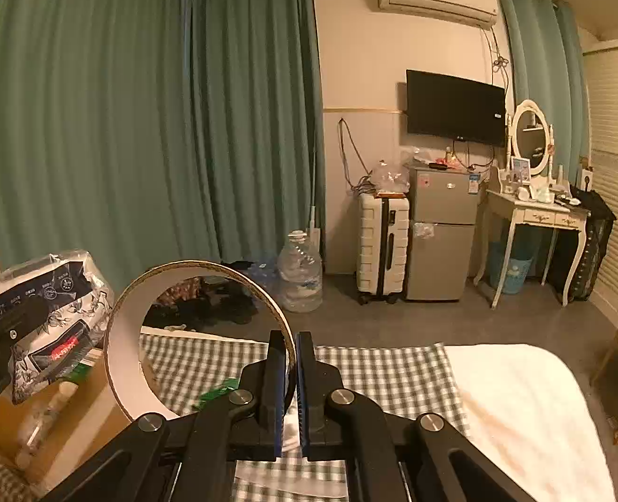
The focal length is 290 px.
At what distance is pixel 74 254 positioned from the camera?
0.171 metres

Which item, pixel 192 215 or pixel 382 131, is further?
pixel 192 215

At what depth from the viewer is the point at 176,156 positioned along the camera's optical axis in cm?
172.3

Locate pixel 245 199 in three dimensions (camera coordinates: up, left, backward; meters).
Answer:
(0.375, 0.458, -2.067)

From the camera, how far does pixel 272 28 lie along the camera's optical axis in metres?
1.596

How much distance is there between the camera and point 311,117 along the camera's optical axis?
179.9 cm

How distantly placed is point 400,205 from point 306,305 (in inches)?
30.10

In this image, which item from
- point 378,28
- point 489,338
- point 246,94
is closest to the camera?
point 489,338

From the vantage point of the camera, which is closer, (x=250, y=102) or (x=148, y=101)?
(x=148, y=101)

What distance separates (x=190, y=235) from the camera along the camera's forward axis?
1.969m

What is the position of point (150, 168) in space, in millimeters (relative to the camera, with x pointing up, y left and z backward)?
(493, 913, -1474)

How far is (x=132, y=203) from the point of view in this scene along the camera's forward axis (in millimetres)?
1339

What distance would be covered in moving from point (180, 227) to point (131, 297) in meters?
1.909

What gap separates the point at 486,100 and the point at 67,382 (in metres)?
2.278

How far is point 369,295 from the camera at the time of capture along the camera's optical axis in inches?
68.80

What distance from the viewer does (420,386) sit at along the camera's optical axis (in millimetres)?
396

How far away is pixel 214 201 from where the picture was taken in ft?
6.814

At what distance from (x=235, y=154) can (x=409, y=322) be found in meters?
1.600

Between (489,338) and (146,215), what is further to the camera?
(146,215)

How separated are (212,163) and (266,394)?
2124 millimetres

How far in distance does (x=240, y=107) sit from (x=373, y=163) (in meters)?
1.001

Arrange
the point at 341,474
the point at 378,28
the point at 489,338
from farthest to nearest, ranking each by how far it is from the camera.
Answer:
the point at 378,28 → the point at 489,338 → the point at 341,474

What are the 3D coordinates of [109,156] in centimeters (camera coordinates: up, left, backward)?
(47.4, 95.4, -111.4)
